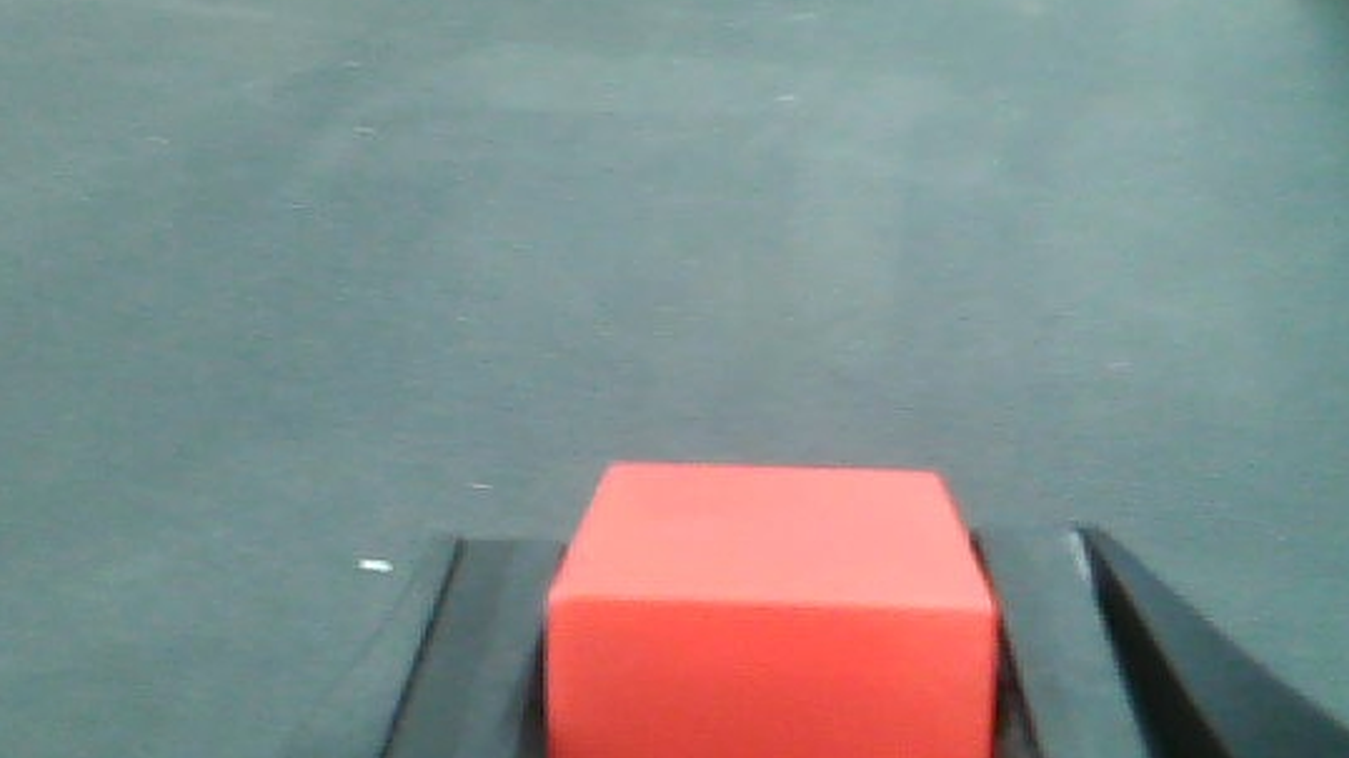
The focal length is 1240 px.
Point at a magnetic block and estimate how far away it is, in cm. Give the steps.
Position in the image: (772, 639)
Edge pixels: (549, 692), (994, 692)
Size in the image = 994 - 549 = 445 px
Actual size ~ 3.4 cm
Distance from the camera = focal length * actual size / size in the image = 1240 * 3.4 / 445 = 9.5 cm
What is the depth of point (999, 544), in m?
0.107
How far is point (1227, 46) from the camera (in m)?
0.692
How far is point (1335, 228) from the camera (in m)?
0.557
